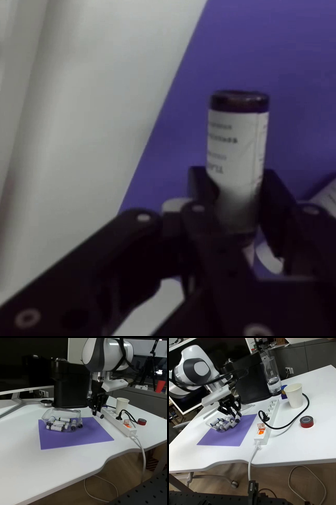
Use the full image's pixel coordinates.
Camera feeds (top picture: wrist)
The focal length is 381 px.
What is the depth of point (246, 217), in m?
0.157
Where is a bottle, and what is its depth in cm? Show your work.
Position in the image: (237, 144)
Edges: (206, 158), (264, 164)
Size in the image = sqrt((264 - 206)**2 + (164 - 158)**2) = 58 px
Physical size ~ 2.3 cm
Distance from the camera = focal length * physical size / size in the image = 381 * 2.3 / 58 = 15.1 cm
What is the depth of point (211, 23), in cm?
21.3
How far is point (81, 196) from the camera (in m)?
0.266
